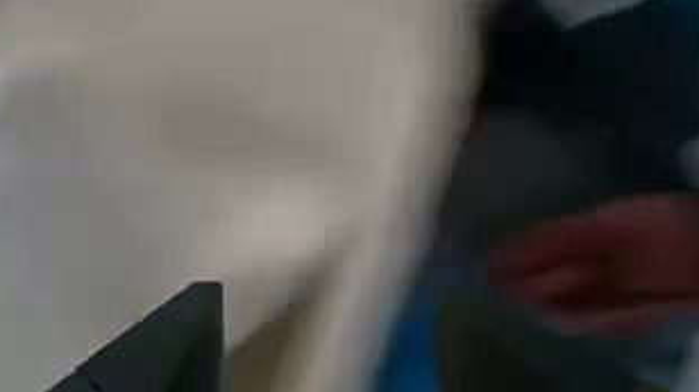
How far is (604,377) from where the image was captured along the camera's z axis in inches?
3.05

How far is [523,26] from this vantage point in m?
0.456

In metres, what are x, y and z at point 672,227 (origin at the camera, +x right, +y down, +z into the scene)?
(0.138, 0.014, 0.342)

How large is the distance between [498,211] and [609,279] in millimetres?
54

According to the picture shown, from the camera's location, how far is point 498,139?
356 mm

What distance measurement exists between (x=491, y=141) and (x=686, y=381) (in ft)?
0.434

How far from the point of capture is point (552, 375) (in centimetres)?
7.7

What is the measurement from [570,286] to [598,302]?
0.013 meters

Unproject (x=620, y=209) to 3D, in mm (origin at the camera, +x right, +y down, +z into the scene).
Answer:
(117, 6, 341)

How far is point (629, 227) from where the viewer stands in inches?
13.25

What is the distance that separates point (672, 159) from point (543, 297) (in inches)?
5.03

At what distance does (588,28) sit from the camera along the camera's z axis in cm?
47.5

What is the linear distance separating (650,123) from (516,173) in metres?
0.115

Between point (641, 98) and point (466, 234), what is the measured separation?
0.171 m

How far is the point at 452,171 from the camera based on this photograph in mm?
345

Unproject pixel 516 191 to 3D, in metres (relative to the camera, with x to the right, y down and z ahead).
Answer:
(0.073, -0.002, 0.346)

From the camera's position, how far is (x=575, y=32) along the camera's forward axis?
18.30 inches

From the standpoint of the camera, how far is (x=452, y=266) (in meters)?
0.326
